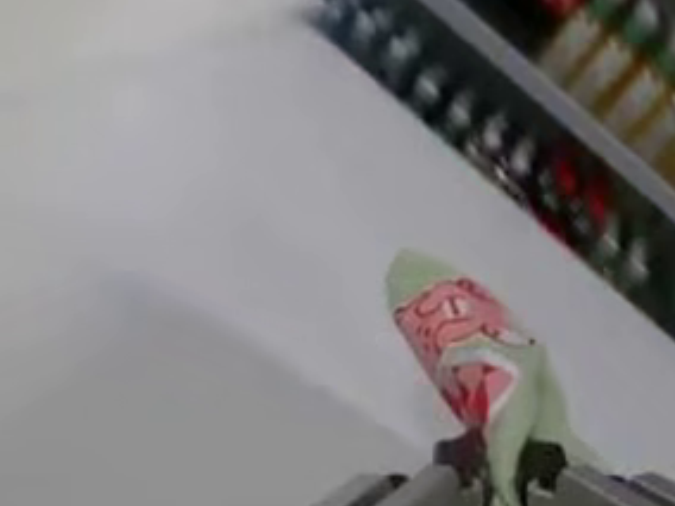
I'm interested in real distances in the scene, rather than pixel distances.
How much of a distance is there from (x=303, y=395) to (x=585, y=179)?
3.965ft

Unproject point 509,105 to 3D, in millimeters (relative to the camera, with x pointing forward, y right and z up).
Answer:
(1552, 349, 296)

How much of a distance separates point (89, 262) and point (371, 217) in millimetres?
180

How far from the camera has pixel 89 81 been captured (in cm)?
37.0

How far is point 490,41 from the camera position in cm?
127.8

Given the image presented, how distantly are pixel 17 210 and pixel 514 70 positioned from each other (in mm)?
1115

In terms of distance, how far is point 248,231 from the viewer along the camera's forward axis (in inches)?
14.13

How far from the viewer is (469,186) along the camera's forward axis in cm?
55.5

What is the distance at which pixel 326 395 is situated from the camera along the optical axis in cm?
31.3

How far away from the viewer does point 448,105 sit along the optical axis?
4.612 ft

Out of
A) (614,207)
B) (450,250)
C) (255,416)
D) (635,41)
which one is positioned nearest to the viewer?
(255,416)

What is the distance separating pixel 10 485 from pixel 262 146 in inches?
9.33

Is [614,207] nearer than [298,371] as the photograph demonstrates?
No

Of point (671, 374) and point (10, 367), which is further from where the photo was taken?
point (671, 374)

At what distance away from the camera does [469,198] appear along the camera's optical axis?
53.8 centimetres

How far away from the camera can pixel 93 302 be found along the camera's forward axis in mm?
280

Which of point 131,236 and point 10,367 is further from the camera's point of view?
point 131,236

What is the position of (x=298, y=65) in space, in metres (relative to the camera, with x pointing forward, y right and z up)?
(0.516, -0.023, 0.121)

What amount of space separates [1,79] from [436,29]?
130.2 cm

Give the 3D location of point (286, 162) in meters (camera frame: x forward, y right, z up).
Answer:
(0.423, -0.025, 0.047)

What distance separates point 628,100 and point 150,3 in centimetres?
101.7

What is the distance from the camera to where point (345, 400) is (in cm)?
31.7

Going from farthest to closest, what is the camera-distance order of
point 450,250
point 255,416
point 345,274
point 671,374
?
point 671,374, point 450,250, point 345,274, point 255,416
